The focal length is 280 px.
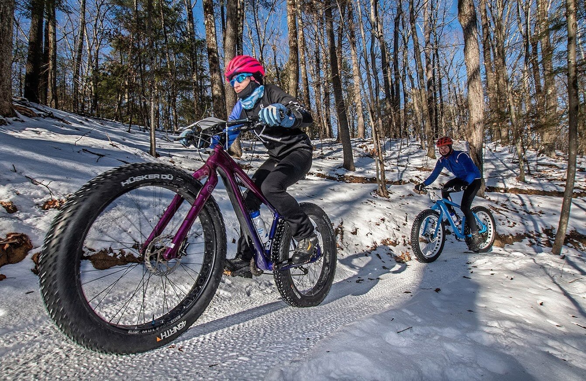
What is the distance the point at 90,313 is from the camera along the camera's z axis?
1310 millimetres

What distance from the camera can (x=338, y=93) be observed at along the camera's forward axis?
10.0m

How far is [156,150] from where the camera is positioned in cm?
798

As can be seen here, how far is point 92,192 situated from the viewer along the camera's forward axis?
138 cm

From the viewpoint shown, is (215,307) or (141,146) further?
(141,146)

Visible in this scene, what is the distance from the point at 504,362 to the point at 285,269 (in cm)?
150

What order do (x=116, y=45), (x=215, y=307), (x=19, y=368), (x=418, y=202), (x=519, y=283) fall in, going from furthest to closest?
1. (x=116, y=45)
2. (x=418, y=202)
3. (x=519, y=283)
4. (x=215, y=307)
5. (x=19, y=368)

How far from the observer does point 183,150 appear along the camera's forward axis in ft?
29.8

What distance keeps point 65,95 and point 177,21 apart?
1939cm

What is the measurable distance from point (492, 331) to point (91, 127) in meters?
10.7

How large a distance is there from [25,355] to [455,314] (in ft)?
8.89

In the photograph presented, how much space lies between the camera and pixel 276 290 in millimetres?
3014

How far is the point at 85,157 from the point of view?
4.76 m

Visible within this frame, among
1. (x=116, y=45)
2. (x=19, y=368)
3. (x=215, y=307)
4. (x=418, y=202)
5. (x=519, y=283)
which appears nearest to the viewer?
(x=19, y=368)

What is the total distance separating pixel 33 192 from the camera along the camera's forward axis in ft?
9.55

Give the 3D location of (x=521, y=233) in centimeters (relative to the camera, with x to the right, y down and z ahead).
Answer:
(596, 111, 727)

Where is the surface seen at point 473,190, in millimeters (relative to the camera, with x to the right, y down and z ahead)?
(3951, -5, 6102)

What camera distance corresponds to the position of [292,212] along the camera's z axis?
242cm

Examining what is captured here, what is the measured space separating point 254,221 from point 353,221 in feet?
11.5

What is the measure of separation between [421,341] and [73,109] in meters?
24.6

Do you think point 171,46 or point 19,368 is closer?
point 19,368

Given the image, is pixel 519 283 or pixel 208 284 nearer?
pixel 208 284

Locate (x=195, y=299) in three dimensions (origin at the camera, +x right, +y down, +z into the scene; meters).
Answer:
(-0.63, 0.70, 1.81)
